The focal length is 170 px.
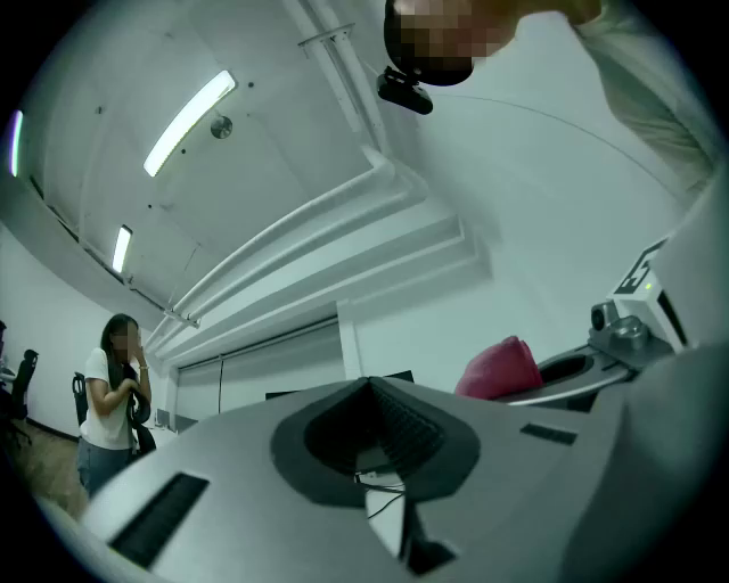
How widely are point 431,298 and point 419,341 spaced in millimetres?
244

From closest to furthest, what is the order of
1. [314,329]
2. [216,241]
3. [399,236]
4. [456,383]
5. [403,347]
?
[456,383] → [403,347] → [399,236] → [314,329] → [216,241]

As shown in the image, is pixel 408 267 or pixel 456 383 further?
pixel 408 267

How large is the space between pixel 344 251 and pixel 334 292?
0.29 metres

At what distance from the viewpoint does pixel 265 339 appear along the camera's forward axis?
1449 millimetres

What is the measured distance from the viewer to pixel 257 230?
5.909 feet

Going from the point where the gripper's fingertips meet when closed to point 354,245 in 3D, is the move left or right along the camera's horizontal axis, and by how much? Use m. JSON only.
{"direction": "left", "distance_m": 0.084}

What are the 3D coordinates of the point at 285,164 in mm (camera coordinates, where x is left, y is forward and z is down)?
(774, 1341, -1236)

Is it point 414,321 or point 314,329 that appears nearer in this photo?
point 414,321

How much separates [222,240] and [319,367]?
201.2cm

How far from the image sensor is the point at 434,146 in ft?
2.95

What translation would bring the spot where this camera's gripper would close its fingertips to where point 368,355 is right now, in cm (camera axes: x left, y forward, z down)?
(-0.6, 79.6, 29.1)

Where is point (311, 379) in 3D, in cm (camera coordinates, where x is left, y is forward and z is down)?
(39.1, 113.2, 62.7)

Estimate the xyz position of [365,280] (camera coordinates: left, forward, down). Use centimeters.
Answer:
(0.6, 113.9, -8.1)

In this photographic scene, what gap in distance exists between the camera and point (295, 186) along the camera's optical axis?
152.3 cm

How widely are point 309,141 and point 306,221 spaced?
108.8 cm

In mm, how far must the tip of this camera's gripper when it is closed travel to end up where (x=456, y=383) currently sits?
797

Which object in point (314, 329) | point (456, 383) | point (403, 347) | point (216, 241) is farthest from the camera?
point (216, 241)

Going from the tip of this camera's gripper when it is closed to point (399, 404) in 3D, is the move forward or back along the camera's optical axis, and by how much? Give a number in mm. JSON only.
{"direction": "back", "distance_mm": 31}

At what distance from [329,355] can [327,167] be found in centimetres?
169.5

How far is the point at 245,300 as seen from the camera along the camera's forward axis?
135.6cm

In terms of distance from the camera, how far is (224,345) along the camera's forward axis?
1493mm

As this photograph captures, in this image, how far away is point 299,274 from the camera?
4.021ft

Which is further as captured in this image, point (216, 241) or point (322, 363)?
point (216, 241)

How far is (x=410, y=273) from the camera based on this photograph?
3.414 ft

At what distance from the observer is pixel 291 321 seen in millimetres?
1252

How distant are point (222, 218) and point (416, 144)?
2.14 meters
